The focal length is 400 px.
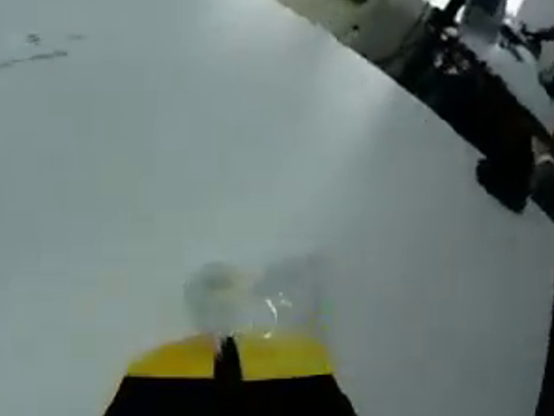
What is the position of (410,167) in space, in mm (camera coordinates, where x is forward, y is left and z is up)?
(447, -158, 43)

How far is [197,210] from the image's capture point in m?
0.281

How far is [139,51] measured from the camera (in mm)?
382

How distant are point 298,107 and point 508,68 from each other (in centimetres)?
52.9

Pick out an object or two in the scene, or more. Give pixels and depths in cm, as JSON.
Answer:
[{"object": "table", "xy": [85, 171], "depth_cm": 25.8}]

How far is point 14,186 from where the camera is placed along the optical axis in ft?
0.735

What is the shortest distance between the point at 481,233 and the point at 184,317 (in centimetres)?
35.7

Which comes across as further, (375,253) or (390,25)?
(390,25)

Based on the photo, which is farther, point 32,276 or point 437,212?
point 437,212

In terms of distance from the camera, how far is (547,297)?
398mm

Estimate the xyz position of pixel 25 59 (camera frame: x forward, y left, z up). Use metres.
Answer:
(0.301, 0.238, 0.136)

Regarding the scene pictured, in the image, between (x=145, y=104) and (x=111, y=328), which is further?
(x=145, y=104)

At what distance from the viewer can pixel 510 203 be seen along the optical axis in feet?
1.625

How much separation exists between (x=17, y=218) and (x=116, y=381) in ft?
0.392

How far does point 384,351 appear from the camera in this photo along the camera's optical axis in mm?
267

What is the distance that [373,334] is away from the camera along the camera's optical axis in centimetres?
27.3

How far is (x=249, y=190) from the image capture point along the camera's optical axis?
12.50 inches

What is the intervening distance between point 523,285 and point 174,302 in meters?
0.384
